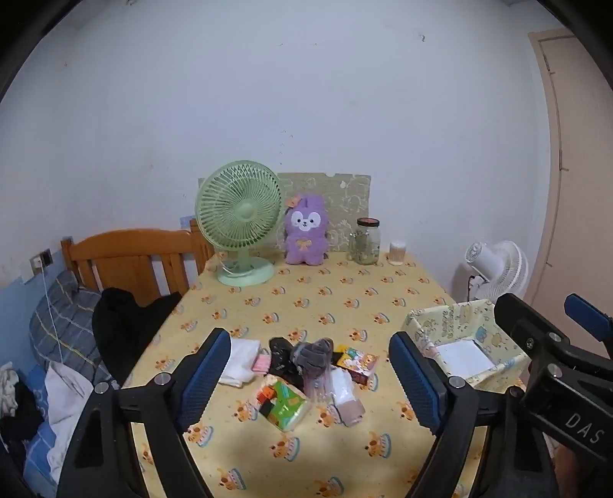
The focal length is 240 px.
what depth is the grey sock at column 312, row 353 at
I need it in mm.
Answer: 323 mm, roughly.
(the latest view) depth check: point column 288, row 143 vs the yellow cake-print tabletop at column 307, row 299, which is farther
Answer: Point column 288, row 143 is further.
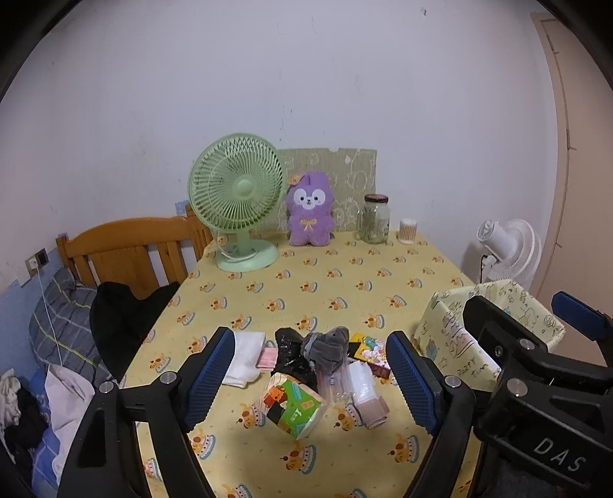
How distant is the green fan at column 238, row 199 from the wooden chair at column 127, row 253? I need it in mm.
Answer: 669 mm or so.
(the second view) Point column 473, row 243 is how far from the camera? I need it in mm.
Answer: Maybe 819 mm.
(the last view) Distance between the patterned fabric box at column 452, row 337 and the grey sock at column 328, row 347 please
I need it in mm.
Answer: Around 152 mm, point to point.
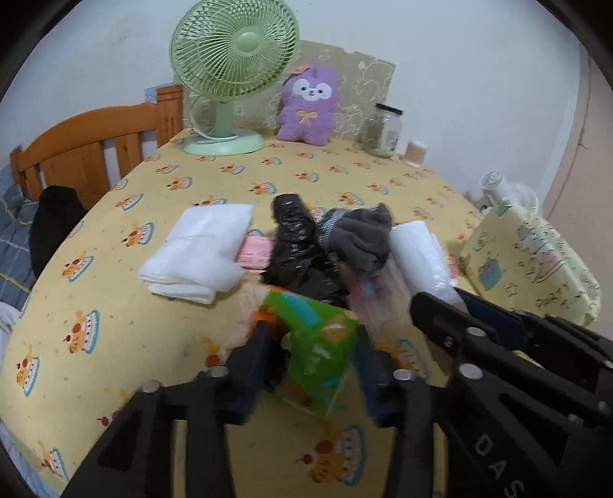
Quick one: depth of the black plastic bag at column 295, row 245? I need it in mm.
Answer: 163 mm, roughly.
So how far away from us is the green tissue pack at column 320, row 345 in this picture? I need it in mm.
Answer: Close to 105 mm.
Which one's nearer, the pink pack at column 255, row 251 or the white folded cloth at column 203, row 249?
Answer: That's the white folded cloth.
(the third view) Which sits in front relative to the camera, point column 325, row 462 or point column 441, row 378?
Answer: Point column 325, row 462, it seems.
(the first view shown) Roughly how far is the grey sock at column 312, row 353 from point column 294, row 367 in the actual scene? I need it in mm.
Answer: Roughly 40 mm.
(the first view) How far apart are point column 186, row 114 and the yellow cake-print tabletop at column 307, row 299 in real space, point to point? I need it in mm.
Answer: Estimated: 737 mm.
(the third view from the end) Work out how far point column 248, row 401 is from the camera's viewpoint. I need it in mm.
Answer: It's 295 mm away.
